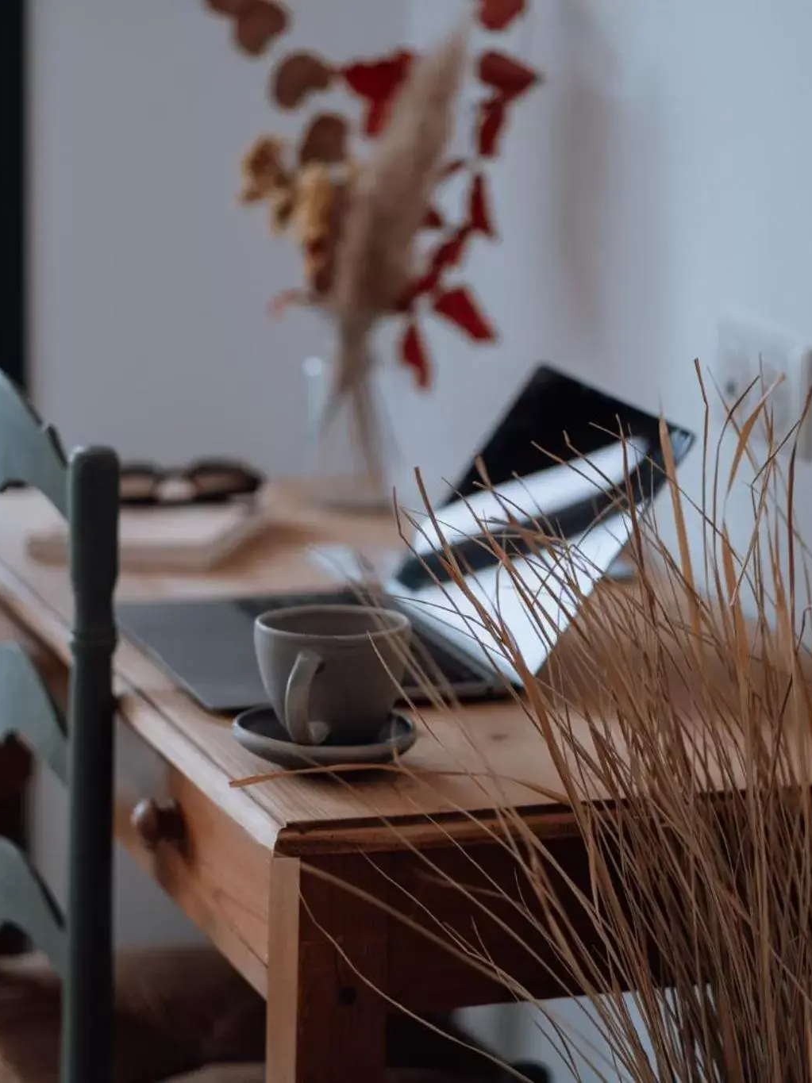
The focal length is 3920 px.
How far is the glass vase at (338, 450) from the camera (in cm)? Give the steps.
Opposite edges: (326, 358), (339, 511)
True size ≈ 13.1 cm
Size in pixels = √((339 - 326)² + (511 - 358)²) = 154 px
Depth = focal length · true size / size in pixels = 3920 · 13.1 / 154 = 333.5 cm
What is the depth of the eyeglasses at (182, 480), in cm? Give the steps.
Opposite edges: (119, 486), (263, 479)
True size ≈ 11.8 cm
Size in pixels = √((263 - 119)² + (486 - 479)²) = 144 px
Depth = focal length · true size / size in pixels = 3920 · 11.8 / 144 = 321.2 cm
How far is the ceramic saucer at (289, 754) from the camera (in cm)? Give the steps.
Opposite edges: (233, 736), (416, 742)
True size ≈ 11.6 cm
Size in pixels = √((416 - 233)² + (742 - 736)²) = 183 px
Depth = focal length · true size / size in pixels = 3920 · 11.6 / 183 = 248.5 cm
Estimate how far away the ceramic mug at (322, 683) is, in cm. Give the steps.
Opposite edges: (253, 635), (412, 635)
True size ≈ 9.9 cm
Size in pixels = 412 - 253 = 159 px
Depth = focal length · true size / size in pixels = 3920 · 9.9 / 159 = 244.1 cm
